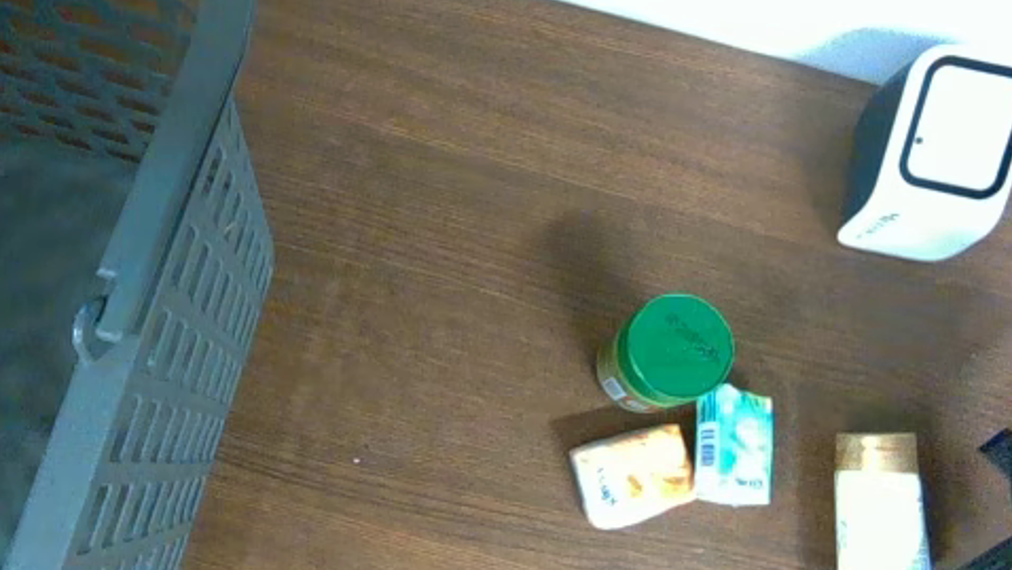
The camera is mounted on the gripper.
Query: Determine the length of the small teal packet. Use a full sentence.
Result: The object referred to as the small teal packet is roughly 79 millimeters long.
Query: how wide would u say the small teal packet is
Tell me briefly.
Result: In reality, the small teal packet is 50 millimeters wide.
Query: Tell me: the green-lidded jar or the grey basket, which is nearer the camera? Use a full sentence.
Result: Weighing the green-lidded jar against the grey basket for camera distance, the nearer is the green-lidded jar.
